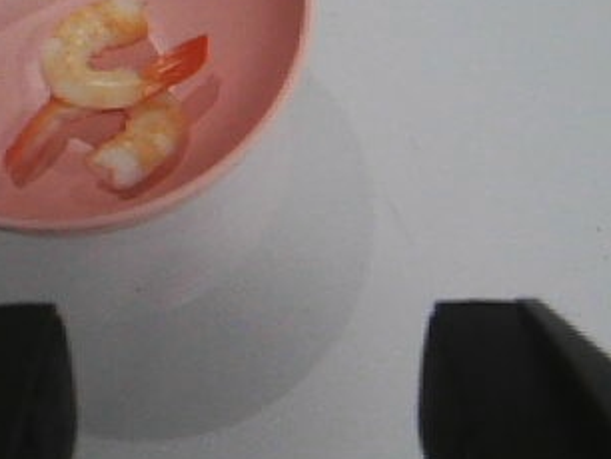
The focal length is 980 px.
how far between the spot at column 112, row 82 and the spot at column 18, row 292
(A) 69 mm
(B) 24 mm
(C) 41 mm
(D) 14 mm
Answer: (A)
How far off is the spot at column 18, row 292 from whoever took this picture?
(A) 166 mm
(B) 295 mm
Answer: (B)
Tell me how far into the scene the spot at column 454, row 72 sits, measured from the camera.
(A) 603 mm
(B) 1116 mm
(C) 326 mm
Answer: (C)
So how far is the spot at column 454, row 72 from the spot at column 362, row 376?
(A) 196 mm
(B) 104 mm
Answer: (B)
Where along the depth axis is the spot at column 362, row 376, counting from the camera?
(A) 296 mm
(B) 136 mm
Answer: (A)
Report the depth value at the spot at column 362, row 408.
(A) 601 mm
(B) 294 mm
Answer: (B)
